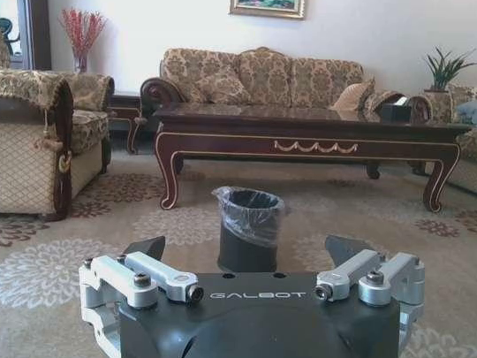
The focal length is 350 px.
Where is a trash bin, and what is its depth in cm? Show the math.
Pixel: (249, 211)
Edges: (220, 229), (278, 229)
Size in the image = 278 - 220 = 58 px
True size ≈ 20.7 cm
Depth = focal length × true size / size in the image = 350 × 20.7 / 58 = 124.9 cm
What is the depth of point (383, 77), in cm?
391.8
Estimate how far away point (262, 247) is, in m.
1.21
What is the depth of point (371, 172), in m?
2.69
